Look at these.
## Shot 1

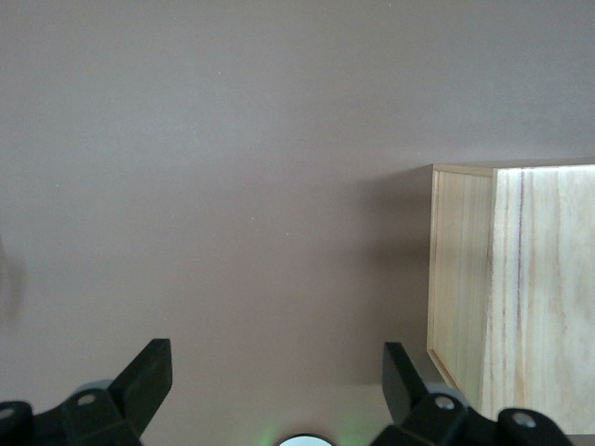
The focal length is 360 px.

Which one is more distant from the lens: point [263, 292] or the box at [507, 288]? point [263, 292]
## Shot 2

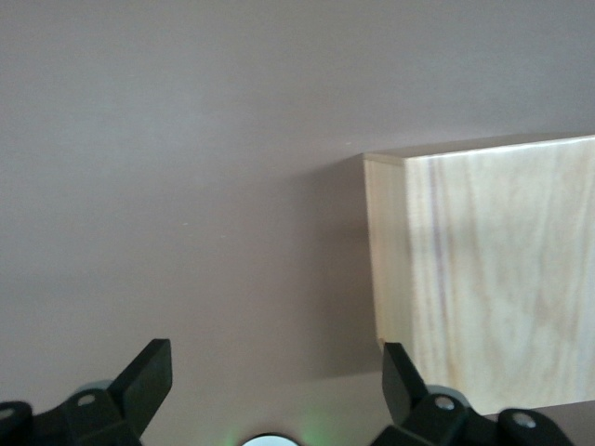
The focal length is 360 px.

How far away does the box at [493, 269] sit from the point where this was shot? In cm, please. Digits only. 42.0
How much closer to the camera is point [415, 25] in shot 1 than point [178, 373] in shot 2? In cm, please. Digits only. 10.2
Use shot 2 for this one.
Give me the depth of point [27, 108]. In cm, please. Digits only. 55.1
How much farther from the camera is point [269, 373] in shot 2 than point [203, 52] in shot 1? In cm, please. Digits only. 9.9
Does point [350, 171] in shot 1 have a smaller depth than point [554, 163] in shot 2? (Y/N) N
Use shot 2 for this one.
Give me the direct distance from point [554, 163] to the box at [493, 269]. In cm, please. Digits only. 13.5
